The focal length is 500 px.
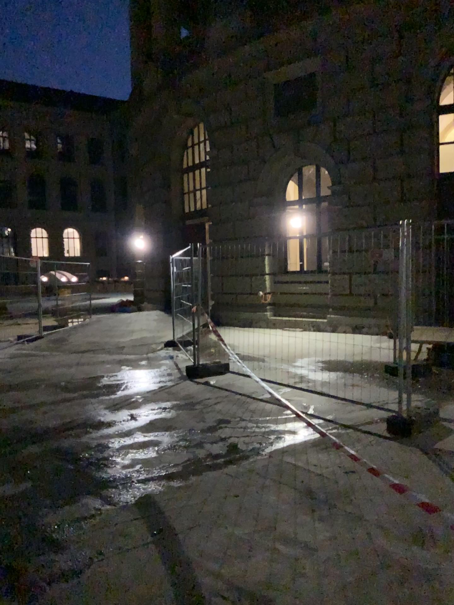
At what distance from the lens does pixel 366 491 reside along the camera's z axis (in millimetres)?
3377

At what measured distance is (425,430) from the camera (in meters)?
4.52

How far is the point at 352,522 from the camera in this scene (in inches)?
116

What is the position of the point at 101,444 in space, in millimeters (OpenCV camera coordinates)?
(-1072, 1280, 4344)

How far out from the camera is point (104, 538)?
2791 millimetres

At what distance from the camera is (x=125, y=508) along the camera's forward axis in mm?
3160

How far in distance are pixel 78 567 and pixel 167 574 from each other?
46cm

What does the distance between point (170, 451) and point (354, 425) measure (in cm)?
177

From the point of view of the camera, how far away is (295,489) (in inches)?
135

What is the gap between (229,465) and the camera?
3.87m

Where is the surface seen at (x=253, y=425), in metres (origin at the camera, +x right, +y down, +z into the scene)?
(0.26, 1.25, 4.86)

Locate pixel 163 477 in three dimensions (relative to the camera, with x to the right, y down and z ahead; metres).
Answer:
(-0.45, 1.31, 3.64)

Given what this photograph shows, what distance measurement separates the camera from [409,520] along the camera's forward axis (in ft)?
9.69

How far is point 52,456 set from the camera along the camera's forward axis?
408 centimetres
